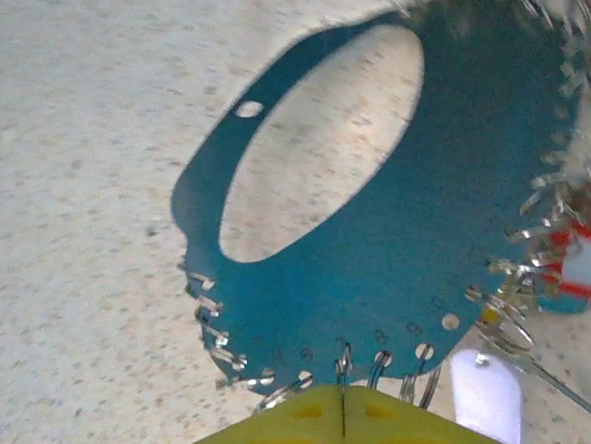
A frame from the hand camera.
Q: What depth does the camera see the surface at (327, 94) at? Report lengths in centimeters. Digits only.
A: 21.3
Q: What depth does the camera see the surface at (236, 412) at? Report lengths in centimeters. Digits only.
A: 20.4
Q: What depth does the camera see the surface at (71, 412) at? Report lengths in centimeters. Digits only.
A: 24.0
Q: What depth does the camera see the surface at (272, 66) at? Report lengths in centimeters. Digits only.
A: 22.7
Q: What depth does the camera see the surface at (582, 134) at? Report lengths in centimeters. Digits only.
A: 16.6
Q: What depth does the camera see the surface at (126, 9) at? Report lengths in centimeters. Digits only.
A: 27.2
